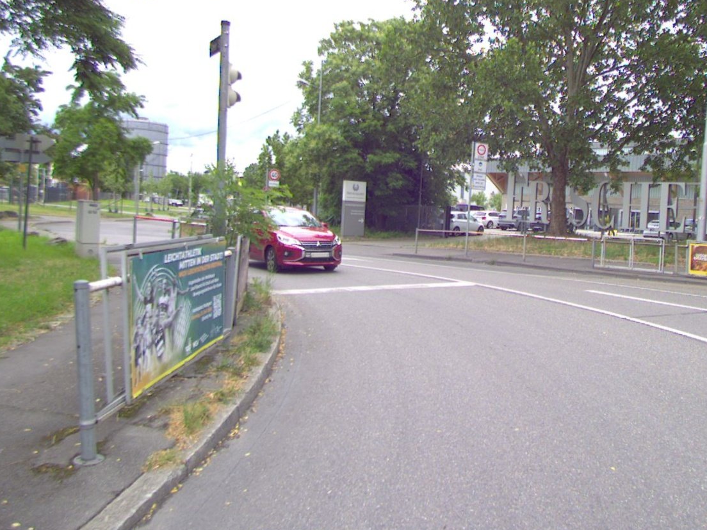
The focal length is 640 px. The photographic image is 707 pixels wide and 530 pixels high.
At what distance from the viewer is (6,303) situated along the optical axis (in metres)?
7.13

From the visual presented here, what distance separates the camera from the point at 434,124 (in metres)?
25.6

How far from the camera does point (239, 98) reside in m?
8.22

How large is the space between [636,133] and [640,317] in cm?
2242

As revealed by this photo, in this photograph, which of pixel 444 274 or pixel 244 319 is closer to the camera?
pixel 244 319

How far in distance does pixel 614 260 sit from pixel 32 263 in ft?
56.2

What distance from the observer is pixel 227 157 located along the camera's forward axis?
715 centimetres

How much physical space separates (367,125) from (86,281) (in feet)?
107

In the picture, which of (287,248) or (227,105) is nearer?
(227,105)

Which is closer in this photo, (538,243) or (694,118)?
(538,243)

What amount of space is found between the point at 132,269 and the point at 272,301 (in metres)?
5.01

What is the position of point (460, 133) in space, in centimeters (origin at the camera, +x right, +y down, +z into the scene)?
(458, -540, 2656)

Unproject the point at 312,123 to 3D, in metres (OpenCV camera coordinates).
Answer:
(-2.44, -8.19, 38.08)

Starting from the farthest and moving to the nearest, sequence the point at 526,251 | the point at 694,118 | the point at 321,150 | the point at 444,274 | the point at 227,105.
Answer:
the point at 321,150 → the point at 694,118 → the point at 526,251 → the point at 444,274 → the point at 227,105

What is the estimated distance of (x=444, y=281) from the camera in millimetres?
12717

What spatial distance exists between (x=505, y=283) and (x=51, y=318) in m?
8.12

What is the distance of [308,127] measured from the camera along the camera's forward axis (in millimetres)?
35650

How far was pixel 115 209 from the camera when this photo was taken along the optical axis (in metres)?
71.4

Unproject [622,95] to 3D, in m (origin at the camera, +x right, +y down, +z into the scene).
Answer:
(10.44, -6.32, 23.62)

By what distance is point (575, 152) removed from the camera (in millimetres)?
24766

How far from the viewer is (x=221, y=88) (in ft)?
25.8

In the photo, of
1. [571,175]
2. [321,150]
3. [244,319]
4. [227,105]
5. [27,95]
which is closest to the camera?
[244,319]

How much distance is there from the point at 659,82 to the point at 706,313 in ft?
68.8
